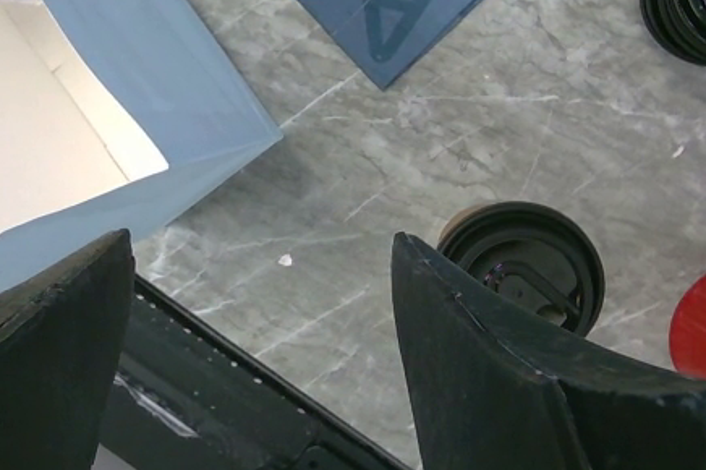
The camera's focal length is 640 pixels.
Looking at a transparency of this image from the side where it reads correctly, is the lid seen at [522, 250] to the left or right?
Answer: right
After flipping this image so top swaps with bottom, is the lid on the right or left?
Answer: right
